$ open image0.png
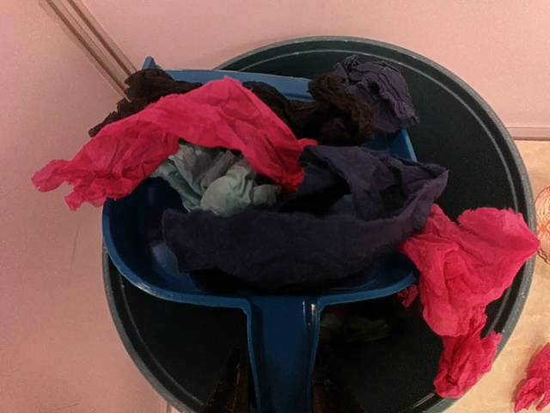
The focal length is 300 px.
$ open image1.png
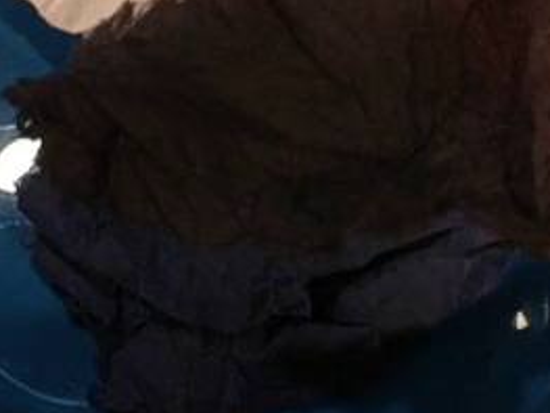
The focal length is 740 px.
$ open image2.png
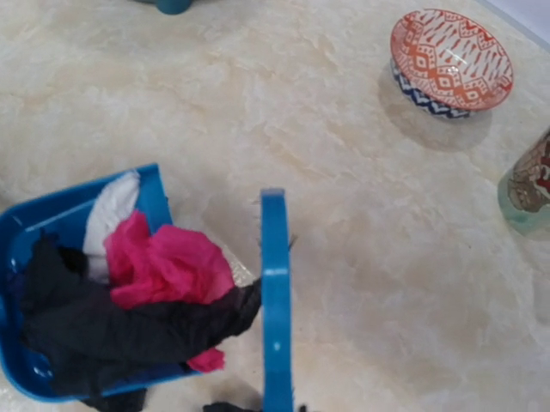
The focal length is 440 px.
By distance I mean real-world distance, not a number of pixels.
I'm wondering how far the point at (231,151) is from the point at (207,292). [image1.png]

Somewhere around 18 millimeters.

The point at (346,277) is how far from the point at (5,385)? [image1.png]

It comes to 49 millimeters.

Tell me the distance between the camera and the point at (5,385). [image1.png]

The depth is 95 millimeters.

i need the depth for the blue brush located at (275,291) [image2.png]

Depth: 114 millimeters.

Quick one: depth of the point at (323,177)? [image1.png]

I'd say 84 millimeters.

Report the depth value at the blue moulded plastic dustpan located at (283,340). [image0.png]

The camera is 78 millimeters from the blue moulded plastic dustpan located at (283,340).

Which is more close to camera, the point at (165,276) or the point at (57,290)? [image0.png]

The point at (165,276), it seems.

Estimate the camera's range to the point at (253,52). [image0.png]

202 millimeters.

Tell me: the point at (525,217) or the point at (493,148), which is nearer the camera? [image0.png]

the point at (525,217)

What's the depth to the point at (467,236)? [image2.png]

I'd say 354 millimeters.

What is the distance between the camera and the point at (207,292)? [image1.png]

90 millimeters, roughly.

